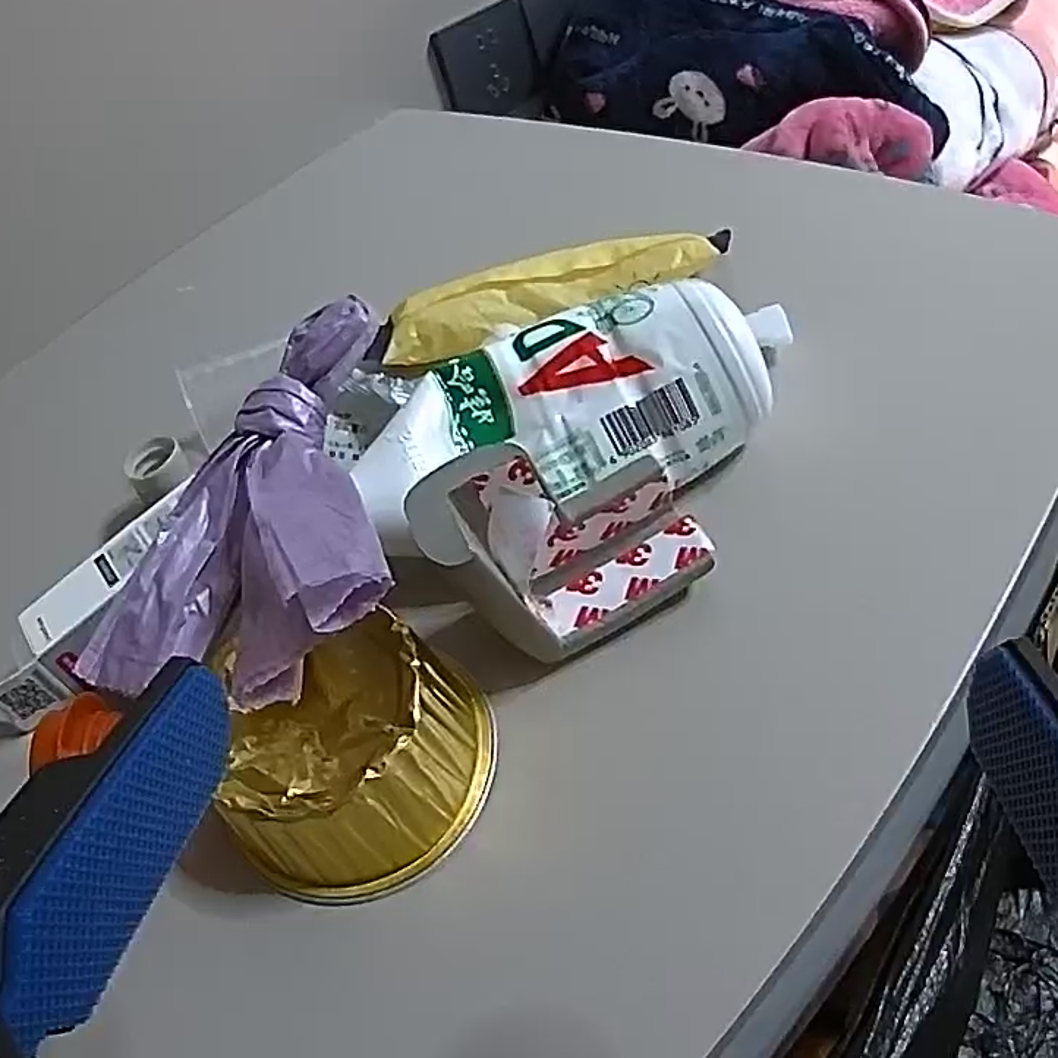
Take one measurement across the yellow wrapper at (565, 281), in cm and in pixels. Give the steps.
Physical size ≈ 12.9 cm
Edges: (392, 339), (701, 236)
Size in the image = √((701 - 392)² + (339 - 236)²) = 326 px
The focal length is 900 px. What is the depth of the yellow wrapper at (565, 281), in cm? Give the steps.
Depth = focal length × physical size / size in the image = 900 × 12.9 / 326 = 35.6 cm
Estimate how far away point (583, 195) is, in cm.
44.1
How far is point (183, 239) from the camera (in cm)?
52.0
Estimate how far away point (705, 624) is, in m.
0.238
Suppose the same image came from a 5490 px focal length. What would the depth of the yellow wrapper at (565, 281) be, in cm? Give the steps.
Depth = focal length × physical size / size in the image = 5490 × 12.9 / 326 = 217.2 cm
